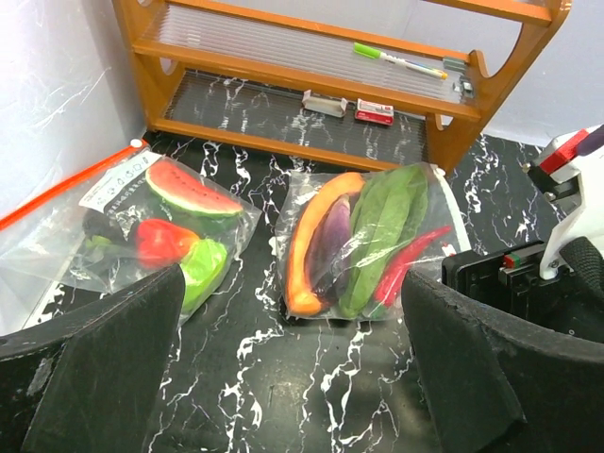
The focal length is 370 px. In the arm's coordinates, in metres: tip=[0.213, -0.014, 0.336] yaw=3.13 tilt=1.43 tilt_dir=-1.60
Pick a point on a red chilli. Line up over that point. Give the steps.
Red chilli: pixel (391, 282)
Where the gripper would land: (254, 393)
Offset right in the picture ~ 0.163 m
Offset up in the picture ~ 0.131 m
Picture right, in the arm's axes = (cos(yaw), sin(yaw)) = (cos(3.13), sin(3.13)) = (-1.000, 0.012)
Picture up, in the arm's axes = (-sin(yaw), cos(yaw)) = (-0.012, -1.000)
Move = offset right * picture right + offset up * picture up = 0.163 * (-1.000, 0.012) + 0.131 * (-0.012, -1.000) = (-0.165, -0.129) m
Goal = tip + move = (0.213, -0.014) + (-0.165, -0.129) = (0.048, -0.143) m
Length of the move = sqrt((-0.165)**2 + (-0.129)**2) = 0.209 m
Lined up to begin with (within 0.02 m)? 0.209 >= 0.02, so no
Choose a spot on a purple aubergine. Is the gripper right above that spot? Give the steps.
Purple aubergine: pixel (336, 231)
Where the gripper would land: (254, 393)
Offset right in the picture ~ 0.091 m
Offset up in the picture ~ 0.191 m
Picture right, in the arm's axes = (cos(yaw), sin(yaw)) = (cos(3.13), sin(3.13)) = (-1.000, 0.012)
Picture up, in the arm's axes = (-sin(yaw), cos(yaw)) = (-0.012, -1.000)
Move = offset right * picture right + offset up * picture up = 0.091 * (-1.000, 0.012) + 0.191 * (-0.012, -1.000) = (-0.093, -0.190) m
Goal = tip + move = (0.213, -0.014) + (-0.093, -0.190) = (0.120, -0.204) m
Length of the move = sqrt((-0.093)**2 + (-0.190)**2) = 0.212 m
Lined up (within 0.02 m)? 0.212 >= 0.02, so no
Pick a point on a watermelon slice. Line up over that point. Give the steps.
Watermelon slice: pixel (183, 191)
Where the gripper would land: (254, 393)
Offset right in the picture ~ -0.114 m
Offset up in the picture ~ 0.239 m
Picture right, in the arm's axes = (cos(yaw), sin(yaw)) = (cos(3.13), sin(3.13)) = (-1.000, 0.012)
Picture up, in the arm's axes = (-sin(yaw), cos(yaw)) = (-0.012, -1.000)
Move = offset right * picture right + offset up * picture up = -0.114 * (-1.000, 0.012) + 0.239 * (-0.012, -1.000) = (0.111, -0.240) m
Goal = tip + move = (0.213, -0.014) + (0.111, -0.240) = (0.324, -0.254) m
Length of the move = sqrt(0.111**2 + (-0.240)**2) = 0.264 m
Lined up to begin with (within 0.02 m)? 0.264 >= 0.02, so no
